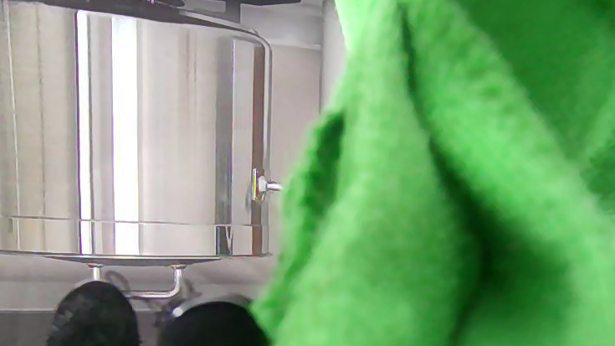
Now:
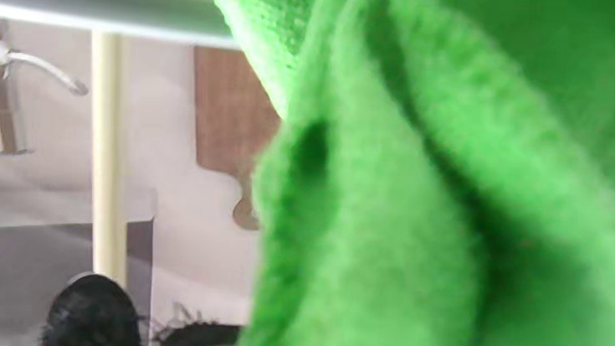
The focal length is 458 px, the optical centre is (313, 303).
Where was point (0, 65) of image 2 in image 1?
[259, 192]
